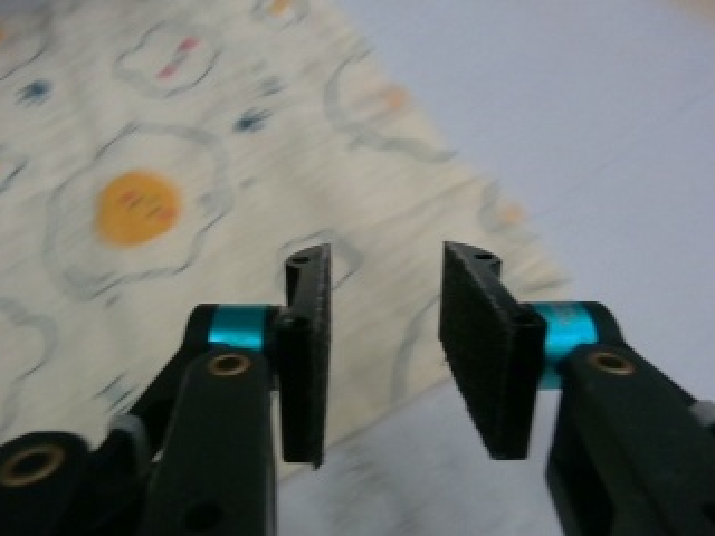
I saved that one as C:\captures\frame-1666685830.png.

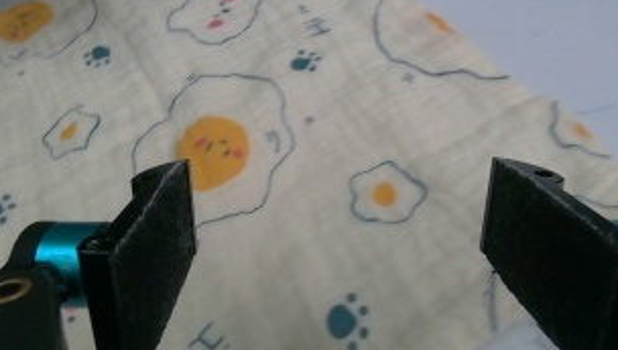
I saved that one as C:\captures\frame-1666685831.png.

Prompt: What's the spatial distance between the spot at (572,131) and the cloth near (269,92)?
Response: Approximately 129 millimetres.

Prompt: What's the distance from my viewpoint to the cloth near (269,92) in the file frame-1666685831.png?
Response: Looks like 208 millimetres.

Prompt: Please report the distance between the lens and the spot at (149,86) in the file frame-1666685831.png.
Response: 220 millimetres or so.

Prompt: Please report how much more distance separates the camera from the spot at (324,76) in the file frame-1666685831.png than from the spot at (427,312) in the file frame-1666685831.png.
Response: About 64 millimetres.

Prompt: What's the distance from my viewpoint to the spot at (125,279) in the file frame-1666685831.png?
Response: Roughly 69 millimetres.

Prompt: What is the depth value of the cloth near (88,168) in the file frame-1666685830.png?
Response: That's 208 millimetres.

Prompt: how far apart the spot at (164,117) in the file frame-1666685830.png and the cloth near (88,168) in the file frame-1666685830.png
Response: They're about 42 millimetres apart.

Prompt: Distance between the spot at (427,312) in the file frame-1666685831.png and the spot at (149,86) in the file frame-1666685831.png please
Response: Approximately 166 millimetres.

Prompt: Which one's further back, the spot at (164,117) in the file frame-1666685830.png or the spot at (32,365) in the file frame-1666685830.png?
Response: It would be the spot at (164,117) in the file frame-1666685830.png.

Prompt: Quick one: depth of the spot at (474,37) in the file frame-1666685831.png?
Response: About 214 millimetres.

